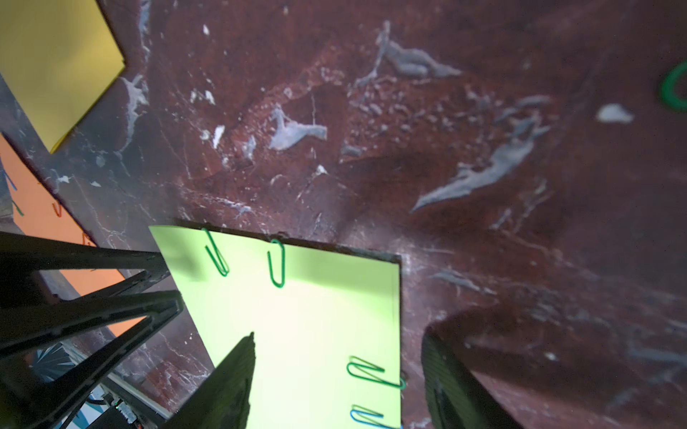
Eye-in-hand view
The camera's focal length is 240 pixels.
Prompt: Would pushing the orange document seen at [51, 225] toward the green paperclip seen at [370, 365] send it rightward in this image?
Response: Yes

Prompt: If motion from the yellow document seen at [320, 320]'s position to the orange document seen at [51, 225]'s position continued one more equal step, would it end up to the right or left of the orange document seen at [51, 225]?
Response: Left

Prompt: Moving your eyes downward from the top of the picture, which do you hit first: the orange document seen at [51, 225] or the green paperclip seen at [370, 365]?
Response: The orange document

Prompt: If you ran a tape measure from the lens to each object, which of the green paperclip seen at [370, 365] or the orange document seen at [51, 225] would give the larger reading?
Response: The orange document

